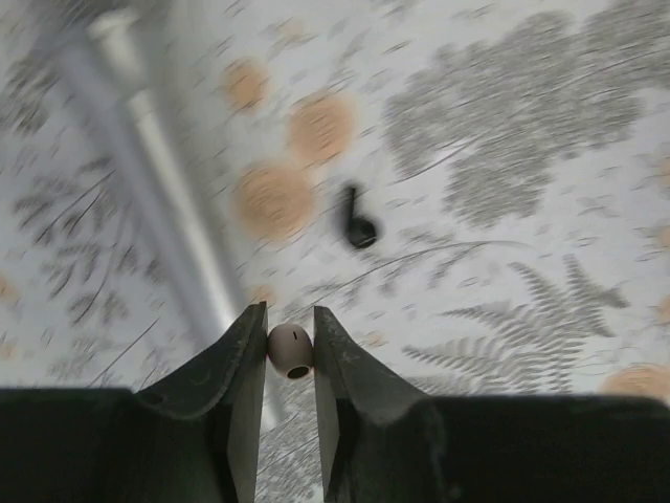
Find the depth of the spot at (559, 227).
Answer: 23.3 centimetres
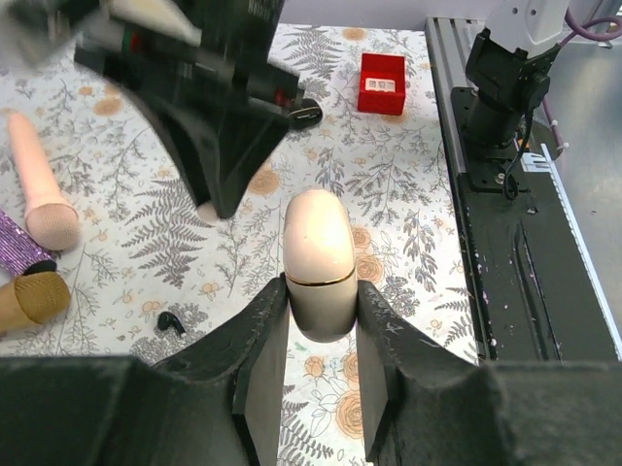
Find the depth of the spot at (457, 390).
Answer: 4.1 centimetres
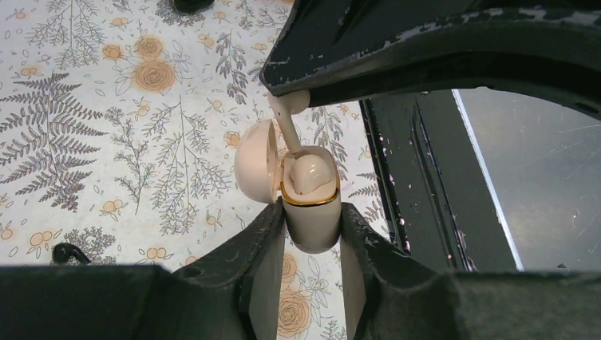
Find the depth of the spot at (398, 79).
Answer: 13.0 centimetres
